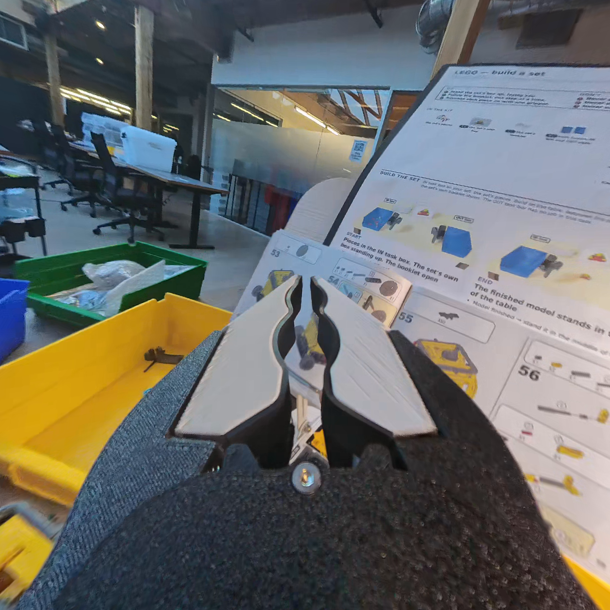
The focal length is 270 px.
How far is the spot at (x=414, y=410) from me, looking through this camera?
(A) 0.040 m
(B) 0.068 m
B
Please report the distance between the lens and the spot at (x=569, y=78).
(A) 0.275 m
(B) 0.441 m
A
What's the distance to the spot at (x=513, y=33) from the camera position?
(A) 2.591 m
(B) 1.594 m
A
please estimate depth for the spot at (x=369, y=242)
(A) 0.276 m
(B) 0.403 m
A
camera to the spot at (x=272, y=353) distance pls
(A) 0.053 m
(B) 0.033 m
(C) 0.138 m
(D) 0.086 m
D
